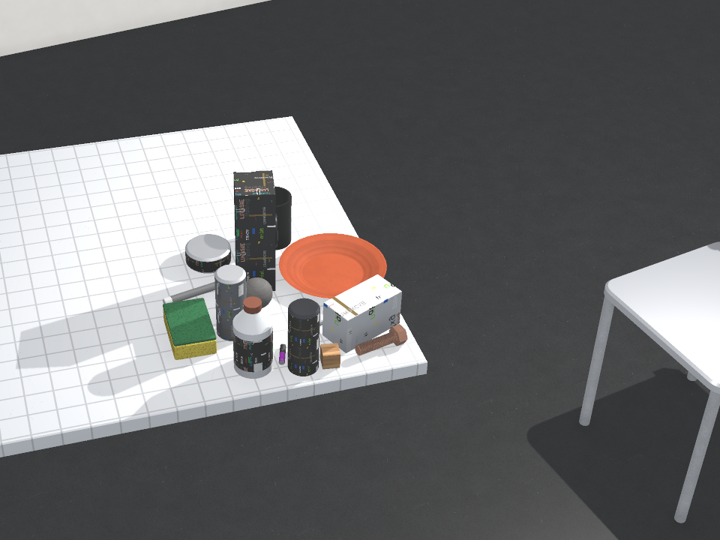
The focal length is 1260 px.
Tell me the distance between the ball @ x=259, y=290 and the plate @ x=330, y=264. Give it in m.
0.19
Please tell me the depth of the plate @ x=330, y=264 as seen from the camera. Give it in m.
2.37
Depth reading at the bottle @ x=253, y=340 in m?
2.06
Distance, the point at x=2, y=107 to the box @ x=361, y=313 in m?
2.77
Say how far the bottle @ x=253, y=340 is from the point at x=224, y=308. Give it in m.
0.11
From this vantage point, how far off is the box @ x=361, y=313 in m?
2.15
